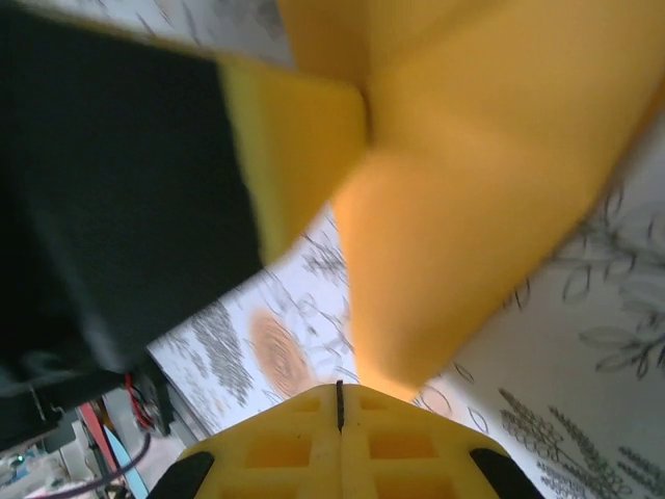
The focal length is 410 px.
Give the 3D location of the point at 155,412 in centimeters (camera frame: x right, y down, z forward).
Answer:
(-15.4, 14.0, 34.5)

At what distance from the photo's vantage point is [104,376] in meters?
0.36

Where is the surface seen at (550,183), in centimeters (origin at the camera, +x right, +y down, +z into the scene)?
(3.6, -1.1, 6.7)

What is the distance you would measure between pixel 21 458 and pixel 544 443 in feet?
5.30

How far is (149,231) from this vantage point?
0.202 ft

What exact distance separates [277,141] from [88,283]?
3.6 centimetres

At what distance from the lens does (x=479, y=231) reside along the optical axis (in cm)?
7.9

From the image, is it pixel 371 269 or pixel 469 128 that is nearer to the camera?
pixel 469 128

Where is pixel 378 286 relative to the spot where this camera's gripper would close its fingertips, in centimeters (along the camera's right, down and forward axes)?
(1.0, -2.6, 1.0)

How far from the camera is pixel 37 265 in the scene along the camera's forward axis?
66mm

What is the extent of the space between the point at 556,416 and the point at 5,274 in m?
0.10

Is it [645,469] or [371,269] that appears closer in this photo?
[645,469]

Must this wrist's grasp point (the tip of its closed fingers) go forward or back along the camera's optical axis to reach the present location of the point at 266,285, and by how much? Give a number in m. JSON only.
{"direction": "forward", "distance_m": 0.057}

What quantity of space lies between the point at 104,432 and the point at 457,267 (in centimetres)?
89.4

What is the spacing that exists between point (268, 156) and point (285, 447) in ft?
0.16

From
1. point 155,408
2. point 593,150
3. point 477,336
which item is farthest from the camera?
point 155,408

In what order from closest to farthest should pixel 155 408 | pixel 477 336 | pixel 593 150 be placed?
1. pixel 593 150
2. pixel 477 336
3. pixel 155 408

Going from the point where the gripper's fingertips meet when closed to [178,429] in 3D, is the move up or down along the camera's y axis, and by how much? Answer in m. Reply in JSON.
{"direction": "down", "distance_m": 0.116}

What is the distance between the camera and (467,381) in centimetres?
9.3

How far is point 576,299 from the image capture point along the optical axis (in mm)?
70

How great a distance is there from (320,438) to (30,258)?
0.183ft

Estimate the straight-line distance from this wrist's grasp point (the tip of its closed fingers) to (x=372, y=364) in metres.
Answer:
0.02

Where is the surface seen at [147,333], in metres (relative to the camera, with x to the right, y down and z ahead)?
(-0.032, 0.014, 0.069)

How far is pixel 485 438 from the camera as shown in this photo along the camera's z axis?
6.6cm

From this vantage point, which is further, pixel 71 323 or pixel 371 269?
pixel 371 269

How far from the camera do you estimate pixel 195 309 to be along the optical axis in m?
0.07

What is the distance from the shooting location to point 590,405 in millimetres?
73
